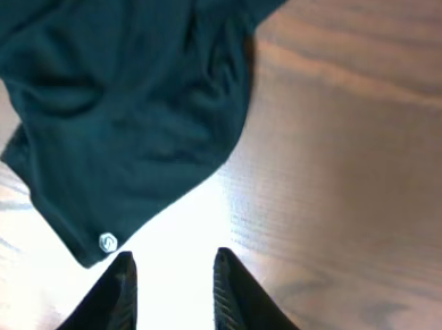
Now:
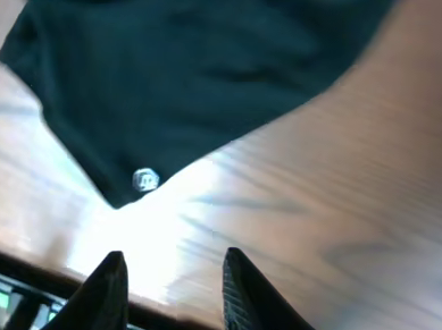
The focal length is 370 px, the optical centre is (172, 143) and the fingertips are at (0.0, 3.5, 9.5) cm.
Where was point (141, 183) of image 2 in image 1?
[106, 245]
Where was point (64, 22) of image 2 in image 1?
[45, 131]
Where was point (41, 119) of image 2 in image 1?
[35, 209]
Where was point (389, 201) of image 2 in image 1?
[304, 243]
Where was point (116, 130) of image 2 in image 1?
[84, 205]
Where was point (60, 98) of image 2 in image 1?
[43, 183]
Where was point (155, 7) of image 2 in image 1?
[103, 117]
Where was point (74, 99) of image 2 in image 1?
[53, 184]
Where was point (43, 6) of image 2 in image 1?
[31, 121]
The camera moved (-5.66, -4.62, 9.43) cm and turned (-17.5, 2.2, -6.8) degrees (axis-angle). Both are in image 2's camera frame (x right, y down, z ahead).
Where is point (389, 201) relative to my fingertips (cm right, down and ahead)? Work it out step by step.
Same point in image 1: (304, 243)
Lens distortion: small
Corrected for the turn = (304, 243) rotated by (17.5, -2.2, 6.8) degrees = (278, 141)
Parallax in x = 278 - 389 = -111 px
Pixels from centre = 278 - 172 = 106 px
Depth = (focal length * move right - pixels from centre * move ahead) / parallax = (370 * (-5.66) - 106 * 9.43) / (-111) = (-2094.2 - 999.58) / (-111) = -3093.78 / (-111) = 27.9 cm
Right of the camera = (x - centre x) * depth / focal length = (389 - 172) * 27.9 / 370 = 16.4 cm
Down from the camera = (y - centre y) * depth / focal length = (201 - 143) * 27.9 / 370 = 4.4 cm
Offset = (right, down, depth) - fingertips = (16.4, 4.4, 27.9) - (0.0, 3.5, 9.5) = (16.4, 0.9, 18.4) cm
Between the fingers? no
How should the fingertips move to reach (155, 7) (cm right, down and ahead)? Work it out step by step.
Same point in image 1: (103, 117)
Lens distortion: small
Corrected for the turn = (103, 117) rotated by (17.5, -2.2, 6.8) degrees = (93, -13)
Parallax in x = 93 - 155 = -62 px
Pixels from centre = 93 - 172 = -79 px
Depth = (focal length * move right - pixels from centre * move ahead) / parallax = (370 * (-5.66) - (-79) * 9.43) / (-62) = (-2094.2 - (-744.97)) / (-62) = -1349.23 / (-62) = 21.8 cm
Right of the camera = (x - centre x) * depth / focal length = (155 - 172) * 21.8 / 370 = -1.0 cm
Down from the camera = (y - centre y) * depth / focal length = (7 - 143) * 21.8 / 370 = -8.0 cm
Offset = (right, down, depth) - fingertips = (-1.0, -8.0, 21.8) - (0.0, 3.5, 9.5) = (-1.0, -11.5, 12.3) cm
Between the fingers? no
